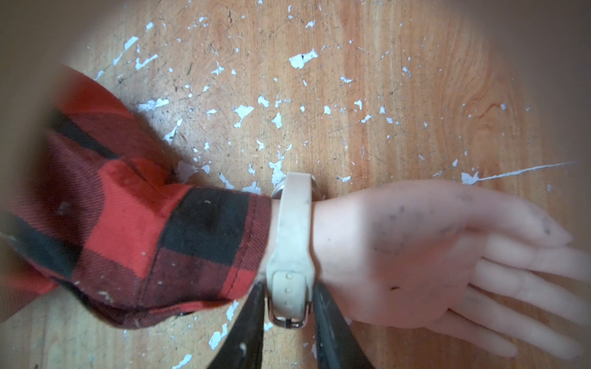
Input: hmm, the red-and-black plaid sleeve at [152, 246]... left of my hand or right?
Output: left
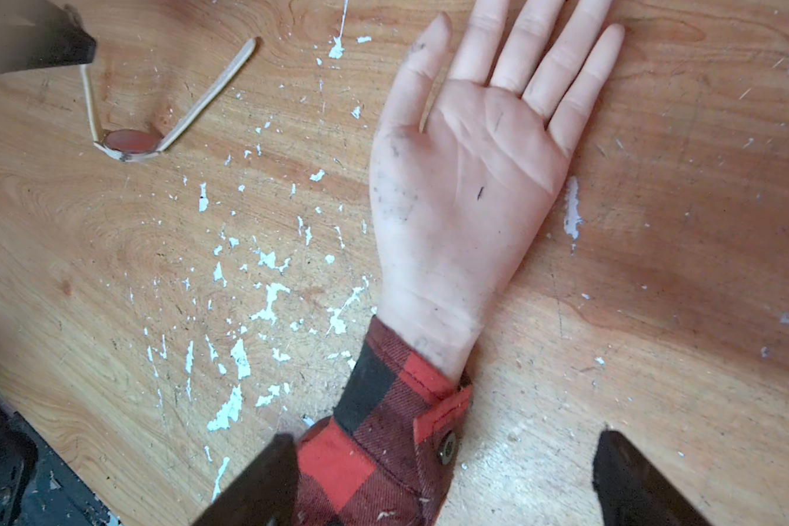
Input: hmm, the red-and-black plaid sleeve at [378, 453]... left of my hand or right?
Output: left
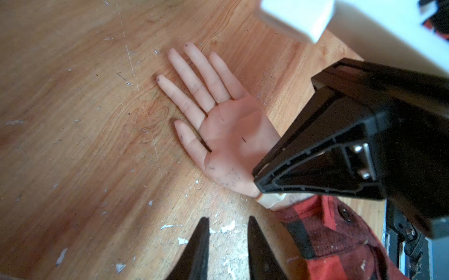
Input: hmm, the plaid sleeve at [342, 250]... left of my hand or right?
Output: right
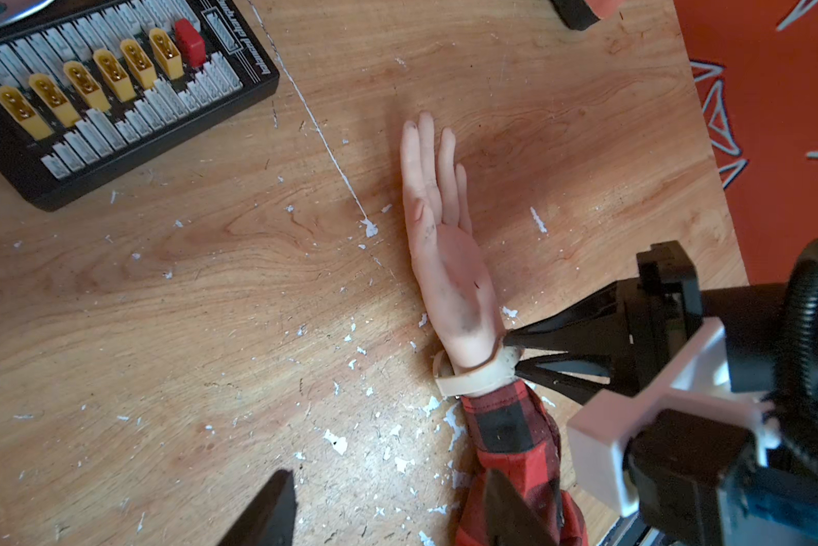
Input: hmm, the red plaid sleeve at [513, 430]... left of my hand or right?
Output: right
